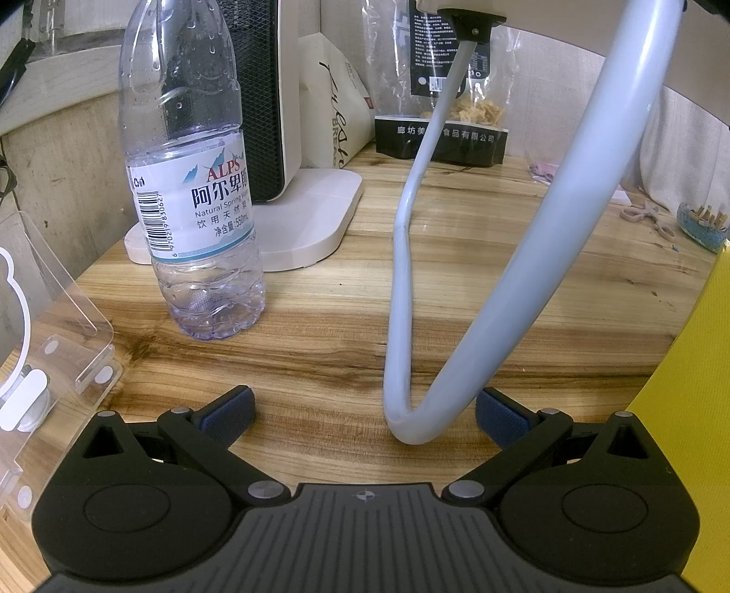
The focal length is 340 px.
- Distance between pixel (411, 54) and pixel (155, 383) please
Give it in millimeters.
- 562 mm
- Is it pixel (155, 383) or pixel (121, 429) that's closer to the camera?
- pixel (121, 429)
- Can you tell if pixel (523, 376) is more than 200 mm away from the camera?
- no
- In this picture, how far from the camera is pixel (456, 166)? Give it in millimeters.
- 496 mm
